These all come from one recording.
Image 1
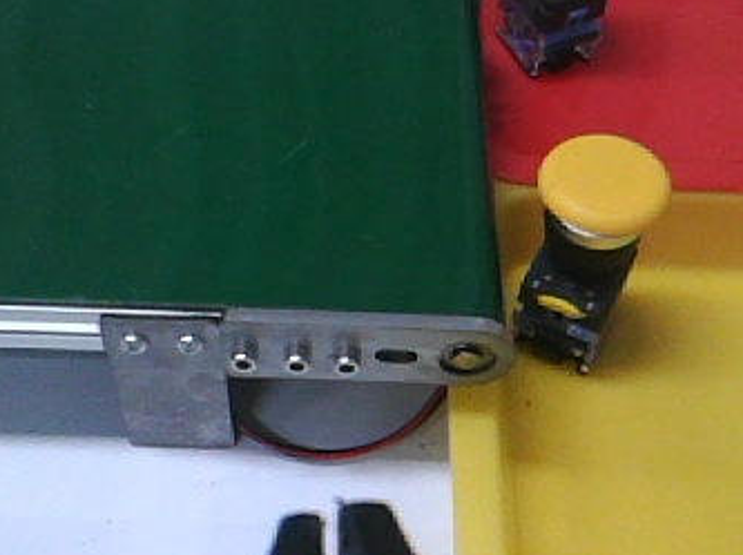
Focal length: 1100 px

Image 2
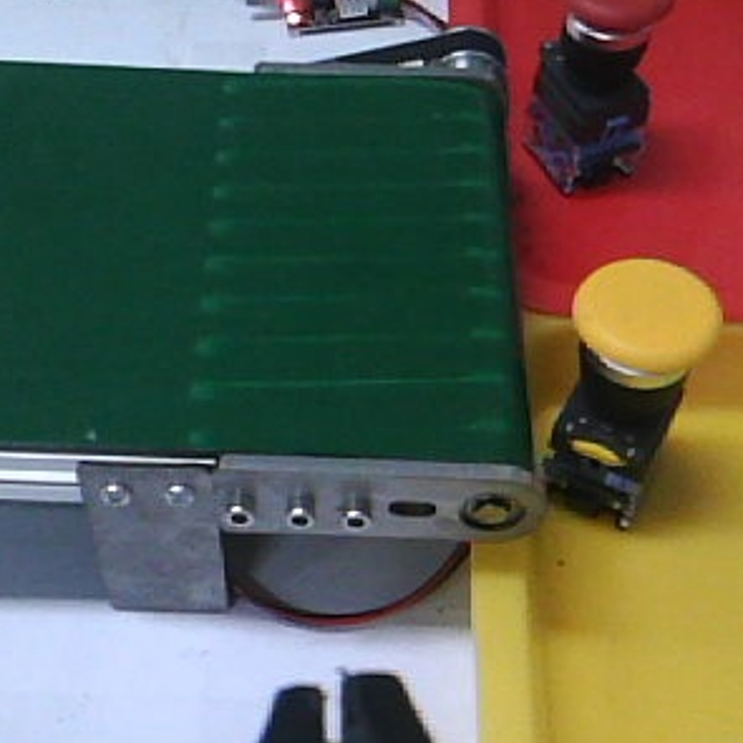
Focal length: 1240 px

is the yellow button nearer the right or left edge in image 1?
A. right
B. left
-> A. right
